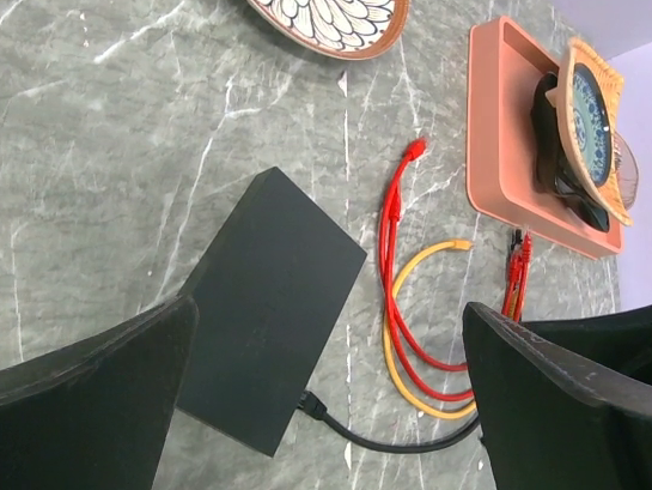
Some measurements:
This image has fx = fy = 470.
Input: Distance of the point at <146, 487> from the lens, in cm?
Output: The camera is 11.7 cm from the point at <146, 487>.
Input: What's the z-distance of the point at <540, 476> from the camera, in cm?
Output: I'd estimate 8.7 cm.
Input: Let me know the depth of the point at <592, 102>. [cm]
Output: It's about 59.3 cm away.
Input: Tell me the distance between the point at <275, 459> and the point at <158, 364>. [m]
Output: ~0.222 m
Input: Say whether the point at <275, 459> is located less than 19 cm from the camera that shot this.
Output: No
